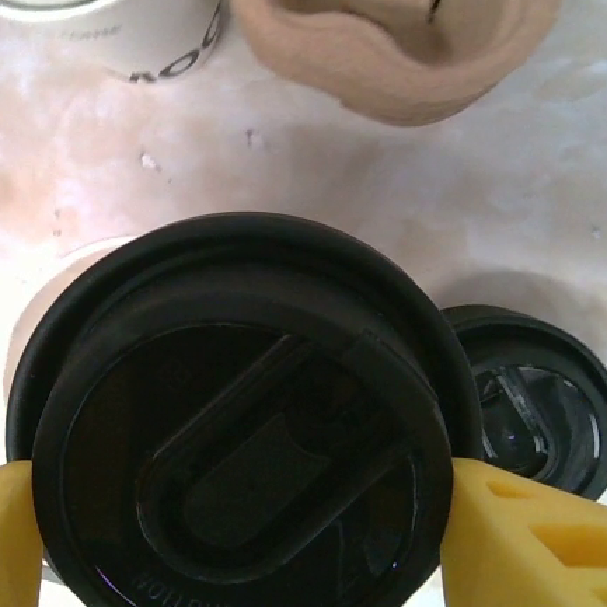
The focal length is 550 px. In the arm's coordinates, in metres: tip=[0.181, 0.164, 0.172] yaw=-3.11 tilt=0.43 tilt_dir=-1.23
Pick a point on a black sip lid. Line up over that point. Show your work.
Black sip lid: pixel (239, 419)
Spot straight below the gripper: (242, 493)
Error right in the image ≈ 0.000 m
Error up in the image ≈ 0.014 m
Image right, in the arm's axes = (cos(yaw), sin(yaw)) = (cos(-3.11), sin(-3.11)) = (-1.000, -0.032)
Image up, in the arm's axes = (-sin(yaw), cos(yaw)) = (0.032, -1.000)
Move = error right * image right + error up * image up = 0.000 * (-1.000, -0.032) + 0.014 * (0.032, -1.000) = (0.000, -0.014) m
Goal = tip + move = (0.181, 0.164) + (0.000, -0.014) = (0.181, 0.150) m
Length of the move = sqrt(0.000^2 + (-0.014)^2) = 0.014 m
Lined up already (within 0.02 m)? 0.014 < 0.02, so yes
